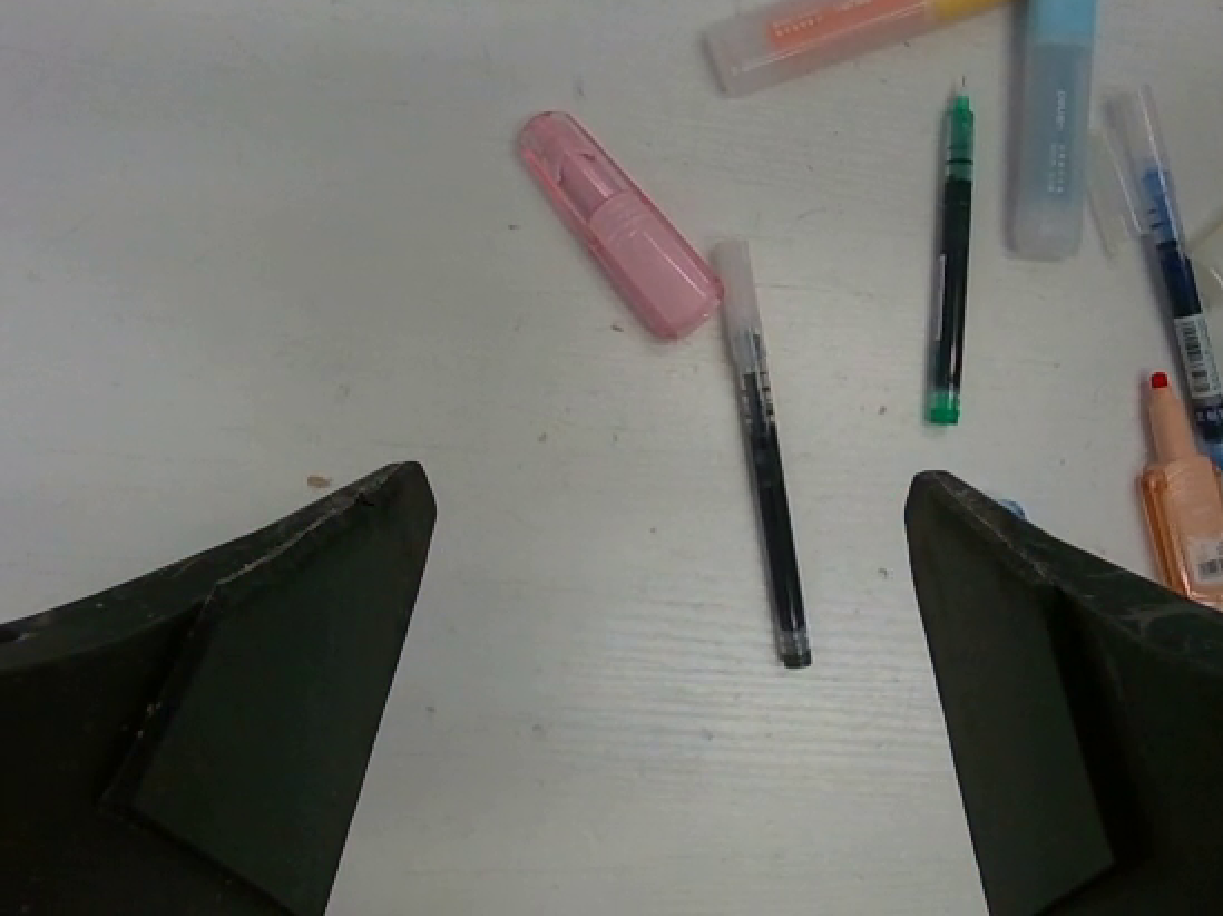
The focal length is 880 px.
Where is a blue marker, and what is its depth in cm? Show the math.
Pixel: (1130, 112)
Edge pixels: (1127, 94), (1220, 466)
Size in pixels = sqrt((1220 - 1127)^2 + (466 - 94)^2) = 383 px
Real size ≈ 14.0 cm
Distance from the camera = focal length * real size / size in pixels = 880 * 14.0 / 383 = 32.2 cm
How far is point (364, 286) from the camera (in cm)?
27.9
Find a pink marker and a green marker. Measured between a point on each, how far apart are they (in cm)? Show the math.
Pink marker: pixel (651, 264), depth ≈ 27.9 cm
Green marker: pixel (952, 264), depth ≈ 30.1 cm
Gap in the image plane ≈ 10.2 cm
Depth gap = 30.1 - 27.9 = 2.2 cm
Straight-line distance = sqrt(gap in the image plane^2 + depth gap^2) = sqrt(10.2^2 + 2.2^2) = 10.4 cm
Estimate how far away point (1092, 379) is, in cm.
31.3
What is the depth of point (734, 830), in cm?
28.5
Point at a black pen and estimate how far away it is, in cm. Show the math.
Pixel: (729, 257)
Edge pixels: (729, 241), (799, 668)
Size in pixels = sqrt((799 - 729)^2 + (668 - 241)^2) = 433 px
Real size ≈ 14.2 cm
Distance from the camera = focal length * real size / size in pixels = 880 * 14.2 / 433 = 28.9 cm
